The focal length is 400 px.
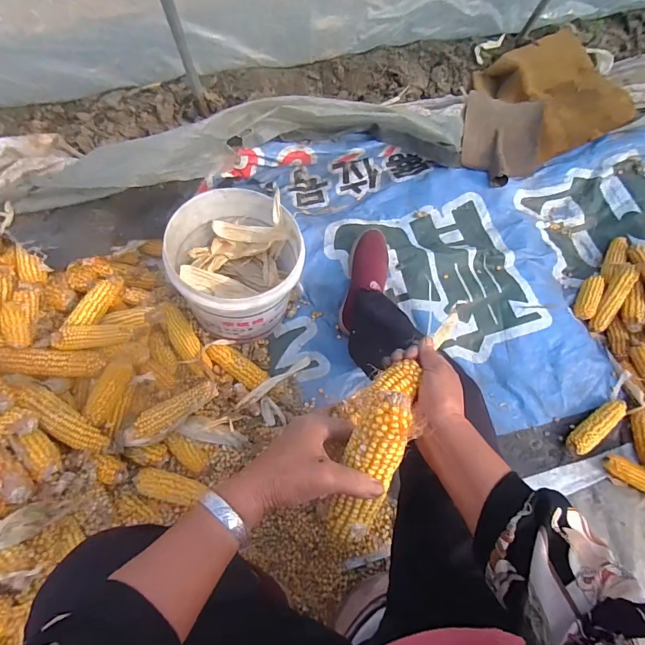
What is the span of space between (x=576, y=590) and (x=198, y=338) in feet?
2.61

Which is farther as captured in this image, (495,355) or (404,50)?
(404,50)

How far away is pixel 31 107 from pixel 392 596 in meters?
1.46

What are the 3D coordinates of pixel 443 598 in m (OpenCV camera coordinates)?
(0.146, 0.331, 0.479)

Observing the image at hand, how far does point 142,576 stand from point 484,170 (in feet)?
3.91

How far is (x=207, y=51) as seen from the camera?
1.13 meters

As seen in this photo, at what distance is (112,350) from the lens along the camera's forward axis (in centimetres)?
80.4

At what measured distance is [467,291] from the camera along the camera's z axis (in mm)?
1004

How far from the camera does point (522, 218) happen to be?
107.9 cm

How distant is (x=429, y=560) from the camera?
0.50 meters

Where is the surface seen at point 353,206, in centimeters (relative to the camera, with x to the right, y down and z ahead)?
(8.9, -32.7, 112.5)

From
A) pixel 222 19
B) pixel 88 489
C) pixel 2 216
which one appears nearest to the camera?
pixel 88 489

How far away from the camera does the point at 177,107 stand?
3.699ft

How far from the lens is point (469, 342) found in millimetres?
998

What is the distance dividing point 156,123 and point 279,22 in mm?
485

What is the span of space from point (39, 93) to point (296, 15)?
0.79m

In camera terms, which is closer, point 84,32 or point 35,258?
point 35,258

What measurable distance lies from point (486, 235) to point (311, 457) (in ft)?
3.04

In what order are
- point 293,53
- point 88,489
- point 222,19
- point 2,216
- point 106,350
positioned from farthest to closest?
point 293,53 → point 222,19 → point 2,216 → point 106,350 → point 88,489

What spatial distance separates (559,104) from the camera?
3.846ft

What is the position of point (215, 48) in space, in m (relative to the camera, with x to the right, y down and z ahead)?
(-0.306, -0.783, 1.142)

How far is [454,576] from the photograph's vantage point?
0.48 metres

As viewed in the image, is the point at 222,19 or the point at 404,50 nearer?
the point at 222,19
